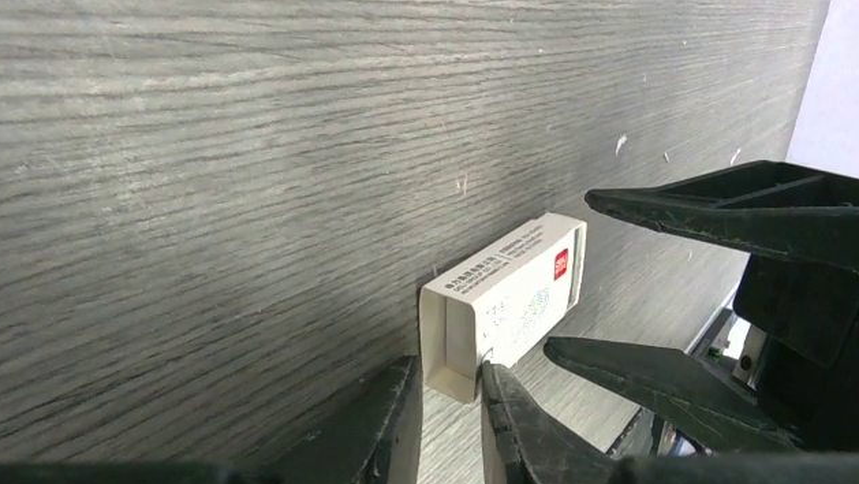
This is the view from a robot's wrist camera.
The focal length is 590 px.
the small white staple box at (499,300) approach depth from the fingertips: 1.2 centimeters.
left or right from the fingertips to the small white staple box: Right.
